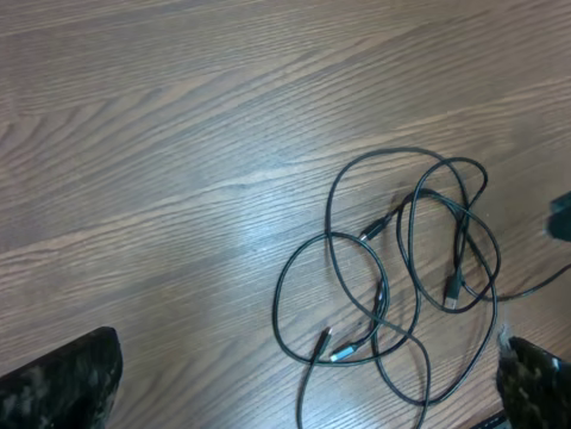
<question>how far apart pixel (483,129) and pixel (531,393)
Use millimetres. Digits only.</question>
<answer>484</answer>
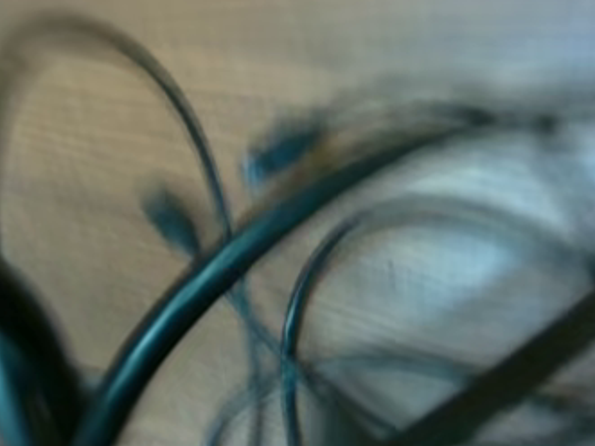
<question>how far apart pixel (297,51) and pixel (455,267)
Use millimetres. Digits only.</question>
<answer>109</answer>
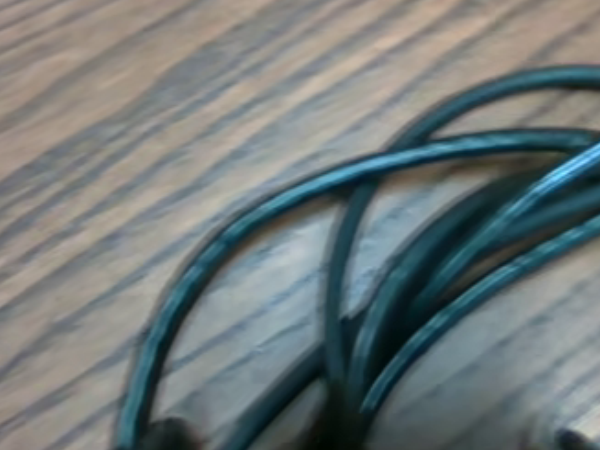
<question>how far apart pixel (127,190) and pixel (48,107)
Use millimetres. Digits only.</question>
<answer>26</answer>
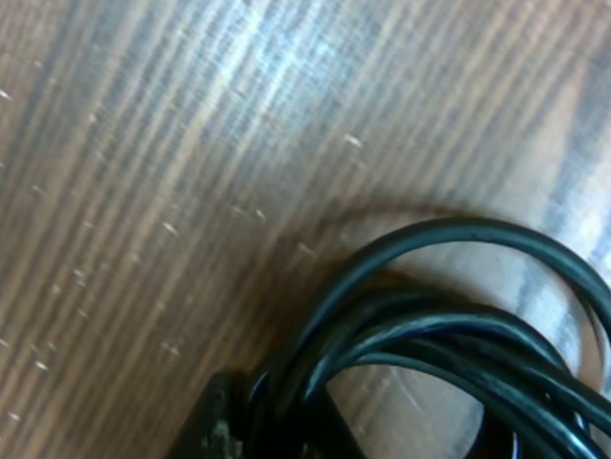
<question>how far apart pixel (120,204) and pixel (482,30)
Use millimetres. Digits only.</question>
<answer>74</answer>
